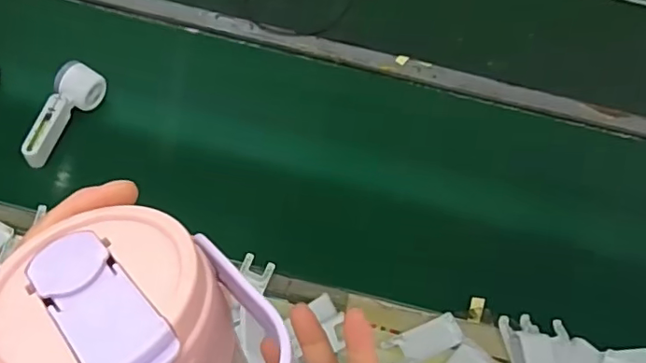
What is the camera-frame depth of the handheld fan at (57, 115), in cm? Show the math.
Opposite edges: (99, 73), (22, 157)
True span across the line of sight ≈ 16.2 cm
Span in the image = √((99 - 22)² + (157 - 73)²) = 114 px
Focal length ≈ 560 px
Depth = focal length · true span / span in the image = 560 · 16.2 / 114 = 79.6 cm
